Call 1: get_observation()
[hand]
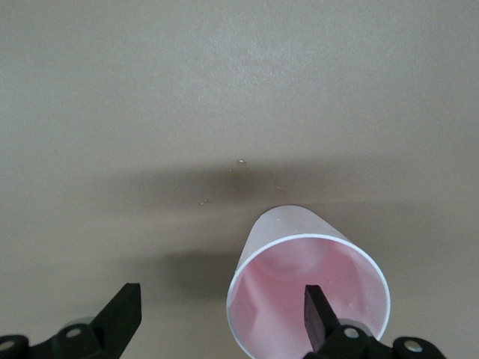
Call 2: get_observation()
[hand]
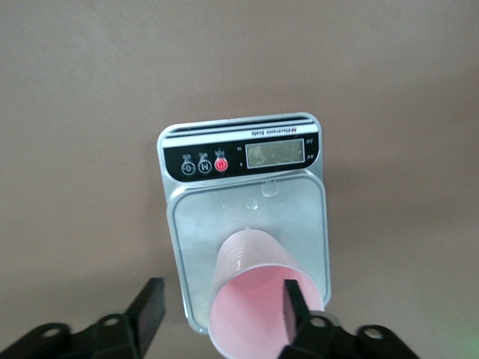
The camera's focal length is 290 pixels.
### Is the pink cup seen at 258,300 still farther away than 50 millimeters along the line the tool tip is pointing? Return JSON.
{"answer": true}

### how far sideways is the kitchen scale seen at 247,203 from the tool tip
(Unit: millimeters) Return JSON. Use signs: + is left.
{"left_mm": -15}

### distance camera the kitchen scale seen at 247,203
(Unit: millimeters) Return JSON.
{"answer_mm": 256}

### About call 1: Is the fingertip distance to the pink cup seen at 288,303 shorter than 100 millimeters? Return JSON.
{"answer": true}

